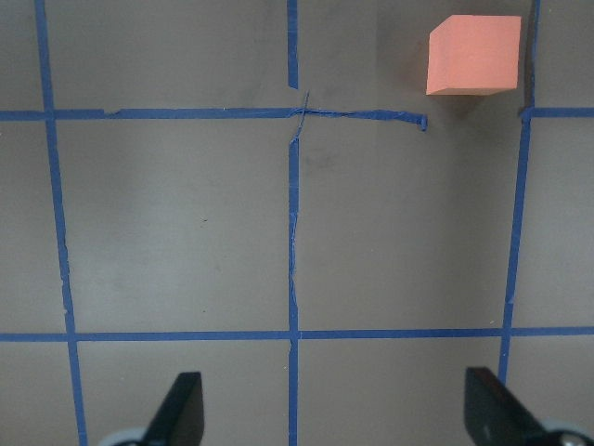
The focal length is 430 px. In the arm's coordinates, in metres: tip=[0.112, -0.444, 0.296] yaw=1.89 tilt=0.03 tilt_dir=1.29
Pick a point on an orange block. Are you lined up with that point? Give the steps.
Orange block: at (473, 48)
Spot straight below the gripper: (305, 244)
Gap right in the picture: about 0.147 m
Gap up in the picture: about 0.177 m
Picture right, in the arm's axes = (cos(yaw), sin(yaw)) = (cos(1.89), sin(1.89)) = (-0.314, 0.949)
Picture up, in the arm's axes = (-sin(yaw), cos(yaw)) = (-0.949, -0.314)
Move = gap right * picture right + gap up * picture up = 0.147 * (-0.314, 0.949) + 0.177 * (-0.949, -0.314) = (-0.214, 0.084) m
Goal = tip + move = (0.112, -0.444) + (-0.214, 0.084) = (-0.102, -0.360) m
Distance to move = sqrt((-0.214)^2 + 0.084^2) = 0.230 m
Lined up (within 0.02 m)? 0.230 >= 0.02, so no
